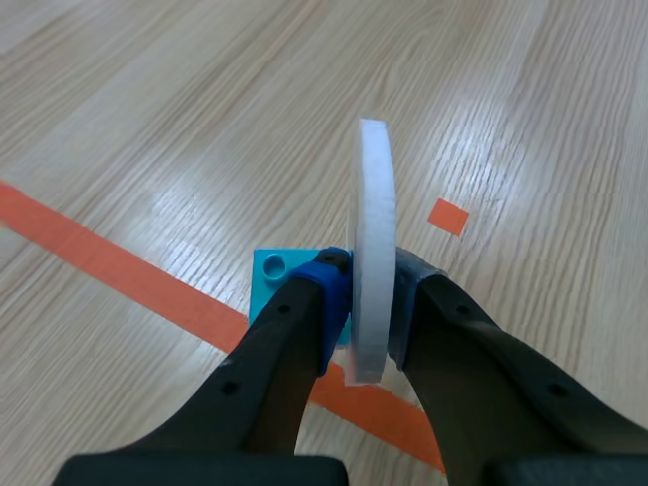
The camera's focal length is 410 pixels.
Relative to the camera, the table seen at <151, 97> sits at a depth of 28.1 centimeters.
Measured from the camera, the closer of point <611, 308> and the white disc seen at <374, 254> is the white disc seen at <374, 254>.
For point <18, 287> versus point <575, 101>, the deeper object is point <575, 101>.
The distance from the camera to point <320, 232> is 23.6 centimeters.
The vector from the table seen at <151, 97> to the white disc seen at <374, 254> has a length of 25.1 centimeters.
